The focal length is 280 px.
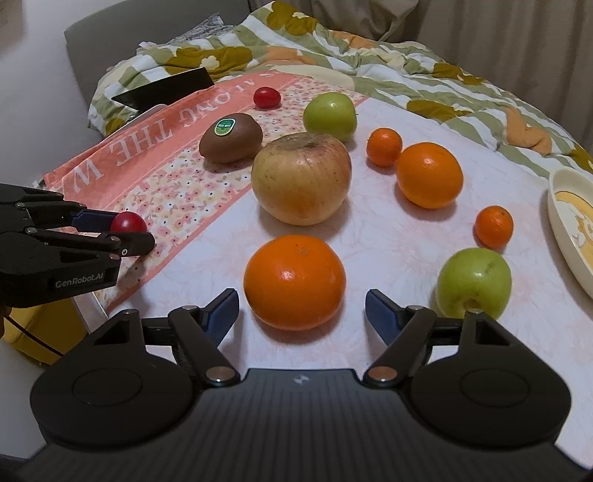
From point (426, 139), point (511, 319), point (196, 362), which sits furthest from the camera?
point (426, 139)

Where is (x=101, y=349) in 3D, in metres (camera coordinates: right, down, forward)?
(-0.054, 0.032, 0.056)

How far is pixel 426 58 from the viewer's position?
90.8cm

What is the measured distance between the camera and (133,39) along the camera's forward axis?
849mm

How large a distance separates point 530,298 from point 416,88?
2.683 ft

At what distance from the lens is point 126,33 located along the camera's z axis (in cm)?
80.3

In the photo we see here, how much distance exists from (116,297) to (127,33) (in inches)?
50.69

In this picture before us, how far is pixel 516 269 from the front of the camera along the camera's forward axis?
0.601ft

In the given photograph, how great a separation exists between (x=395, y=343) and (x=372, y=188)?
0.184m

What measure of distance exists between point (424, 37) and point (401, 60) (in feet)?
1.273

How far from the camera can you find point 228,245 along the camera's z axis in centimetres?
20.5

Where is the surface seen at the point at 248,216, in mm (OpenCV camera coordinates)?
(-43, -11, 222)

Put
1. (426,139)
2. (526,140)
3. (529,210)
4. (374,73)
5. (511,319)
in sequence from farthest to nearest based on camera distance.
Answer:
(374,73) → (526,140) → (426,139) → (529,210) → (511,319)

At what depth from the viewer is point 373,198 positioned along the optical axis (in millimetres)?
232

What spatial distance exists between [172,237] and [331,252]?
134mm

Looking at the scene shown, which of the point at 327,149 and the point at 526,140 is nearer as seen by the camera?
the point at 327,149

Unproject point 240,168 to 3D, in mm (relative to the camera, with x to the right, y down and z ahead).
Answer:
(-58, -60, 259)

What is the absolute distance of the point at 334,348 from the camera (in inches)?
6.21

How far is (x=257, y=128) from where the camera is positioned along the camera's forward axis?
247 millimetres

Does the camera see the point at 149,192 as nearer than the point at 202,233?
No

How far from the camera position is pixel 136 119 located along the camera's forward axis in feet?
0.875

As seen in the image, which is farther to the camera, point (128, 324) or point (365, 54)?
point (365, 54)

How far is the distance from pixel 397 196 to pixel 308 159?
4.02 inches
